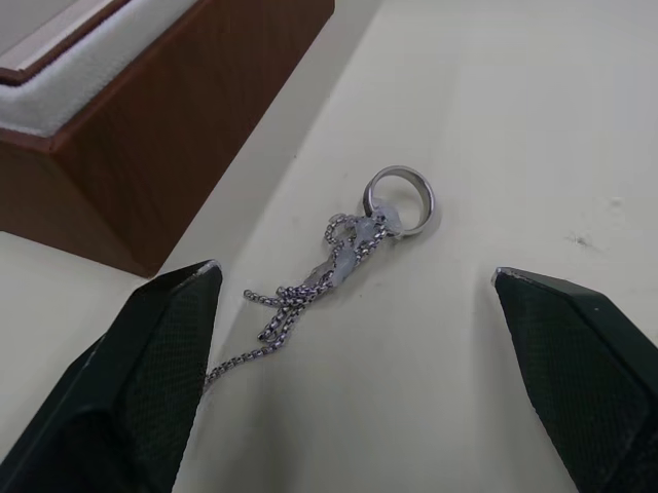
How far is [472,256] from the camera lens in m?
0.120

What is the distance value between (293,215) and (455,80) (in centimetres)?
10.1

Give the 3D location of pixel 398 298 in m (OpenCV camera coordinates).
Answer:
(0.019, 0.015, 0.113)

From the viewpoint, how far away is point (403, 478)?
8.7 cm

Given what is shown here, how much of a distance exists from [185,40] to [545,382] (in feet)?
0.388

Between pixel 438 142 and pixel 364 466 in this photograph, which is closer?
pixel 364 466

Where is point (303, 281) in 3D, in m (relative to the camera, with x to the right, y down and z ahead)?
(-0.007, 0.011, 0.118)

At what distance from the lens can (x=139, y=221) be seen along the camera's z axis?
10.6 cm

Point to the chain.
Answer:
[327, 270]

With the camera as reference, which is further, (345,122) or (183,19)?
(345,122)

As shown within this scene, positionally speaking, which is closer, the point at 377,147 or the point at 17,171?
the point at 17,171

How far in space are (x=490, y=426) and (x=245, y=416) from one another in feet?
0.188

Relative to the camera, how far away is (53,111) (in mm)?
81

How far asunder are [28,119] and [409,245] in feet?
0.322

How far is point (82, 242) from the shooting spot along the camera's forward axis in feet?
0.374

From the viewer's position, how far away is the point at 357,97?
171 millimetres

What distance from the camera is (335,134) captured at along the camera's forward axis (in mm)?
157

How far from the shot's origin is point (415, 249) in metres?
0.122
